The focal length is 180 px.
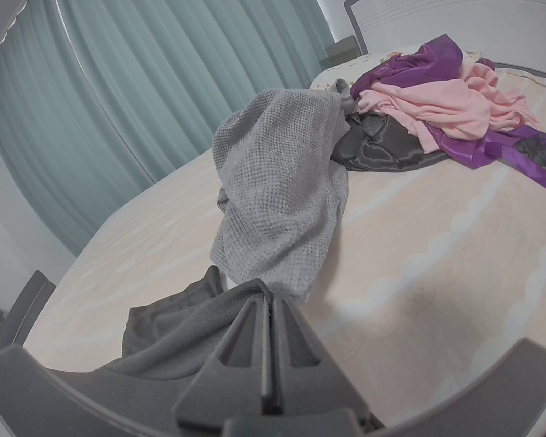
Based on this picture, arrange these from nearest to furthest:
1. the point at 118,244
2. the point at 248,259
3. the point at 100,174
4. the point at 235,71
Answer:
the point at 248,259, the point at 118,244, the point at 235,71, the point at 100,174

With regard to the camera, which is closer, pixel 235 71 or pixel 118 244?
pixel 118 244

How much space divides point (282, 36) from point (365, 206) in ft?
4.78

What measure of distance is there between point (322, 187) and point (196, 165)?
740 mm

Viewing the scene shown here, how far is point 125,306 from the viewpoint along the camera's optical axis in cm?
20.8

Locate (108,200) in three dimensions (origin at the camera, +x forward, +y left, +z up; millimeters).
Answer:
(1275, 1461, 131)

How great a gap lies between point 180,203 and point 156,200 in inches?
10.38

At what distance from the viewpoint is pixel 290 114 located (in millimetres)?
154

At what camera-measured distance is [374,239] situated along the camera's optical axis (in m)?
0.14

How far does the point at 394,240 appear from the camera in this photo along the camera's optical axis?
0.13 meters

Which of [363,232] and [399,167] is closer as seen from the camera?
[363,232]

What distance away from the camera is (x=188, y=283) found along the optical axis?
197mm

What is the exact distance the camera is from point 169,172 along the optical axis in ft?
4.16

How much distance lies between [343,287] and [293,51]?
151.6 cm

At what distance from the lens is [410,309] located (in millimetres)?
94

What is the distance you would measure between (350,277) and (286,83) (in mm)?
1412

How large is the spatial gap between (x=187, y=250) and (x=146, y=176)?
1375mm

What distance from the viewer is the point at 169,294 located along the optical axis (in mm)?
195

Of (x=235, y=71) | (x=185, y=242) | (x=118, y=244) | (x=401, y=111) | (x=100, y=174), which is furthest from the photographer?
(x=100, y=174)

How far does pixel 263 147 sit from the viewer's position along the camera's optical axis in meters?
0.14

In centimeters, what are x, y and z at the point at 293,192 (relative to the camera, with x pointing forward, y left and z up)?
(13.0, -1.5, 1.9)

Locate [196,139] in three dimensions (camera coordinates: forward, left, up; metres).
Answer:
(1.187, 0.553, 0.561)

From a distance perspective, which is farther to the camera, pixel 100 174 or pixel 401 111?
pixel 100 174
